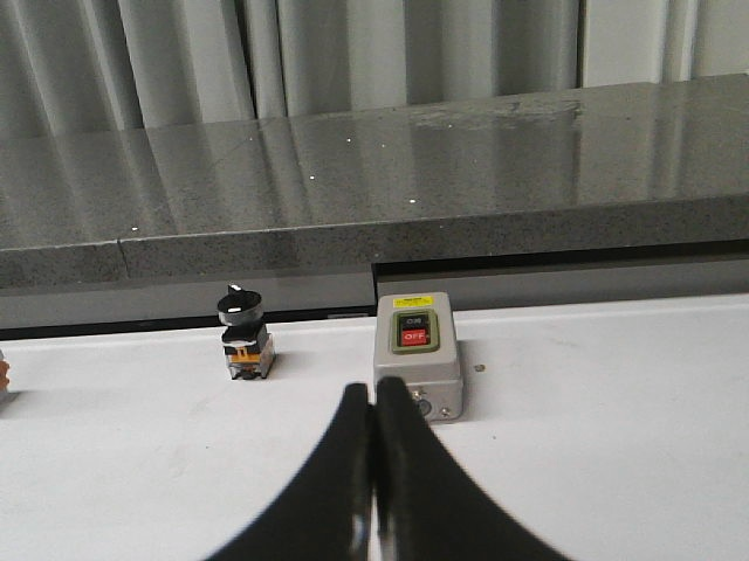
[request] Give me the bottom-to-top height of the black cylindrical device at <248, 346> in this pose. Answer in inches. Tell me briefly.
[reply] I'd say 2.7 inches.
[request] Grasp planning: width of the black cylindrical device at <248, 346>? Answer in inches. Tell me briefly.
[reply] Something like 1.3 inches.
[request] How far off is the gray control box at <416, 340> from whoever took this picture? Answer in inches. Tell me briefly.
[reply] Approximately 15.5 inches.
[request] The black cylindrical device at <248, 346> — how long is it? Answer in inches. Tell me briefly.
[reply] That's around 3.0 inches.
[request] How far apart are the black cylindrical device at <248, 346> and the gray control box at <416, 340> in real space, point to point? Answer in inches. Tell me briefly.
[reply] ~5.3 inches
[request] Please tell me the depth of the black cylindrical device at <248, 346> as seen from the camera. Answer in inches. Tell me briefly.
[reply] That's 17.5 inches.
